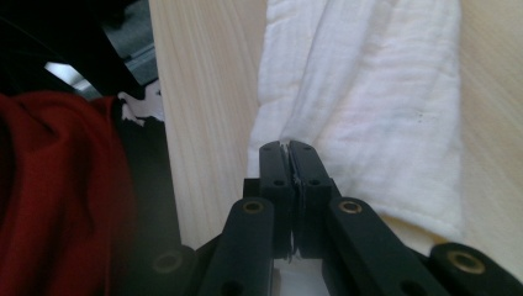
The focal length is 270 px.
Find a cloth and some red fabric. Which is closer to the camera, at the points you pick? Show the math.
Cloth: at (370, 111), depth ≈ 11.0 cm
Red fabric: at (61, 185), depth ≈ 19.6 cm
Depths: 11.0 < 19.6
Answer: cloth
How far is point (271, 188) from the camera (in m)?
0.075
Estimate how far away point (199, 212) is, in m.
0.125
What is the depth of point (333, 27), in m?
0.138
